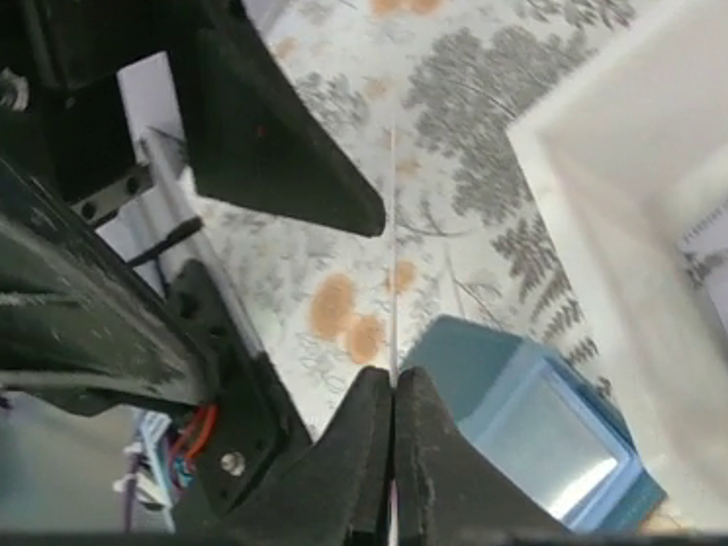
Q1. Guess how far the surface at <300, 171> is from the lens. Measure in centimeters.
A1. about 26.1 cm

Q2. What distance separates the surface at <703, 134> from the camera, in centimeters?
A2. about 32.2 cm

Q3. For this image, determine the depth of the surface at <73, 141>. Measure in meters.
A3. about 0.262 m

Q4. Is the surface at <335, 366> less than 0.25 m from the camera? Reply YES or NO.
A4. NO

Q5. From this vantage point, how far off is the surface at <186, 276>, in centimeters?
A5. about 61.7 cm

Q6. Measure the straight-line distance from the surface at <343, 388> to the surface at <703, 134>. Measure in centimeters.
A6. about 23.2 cm

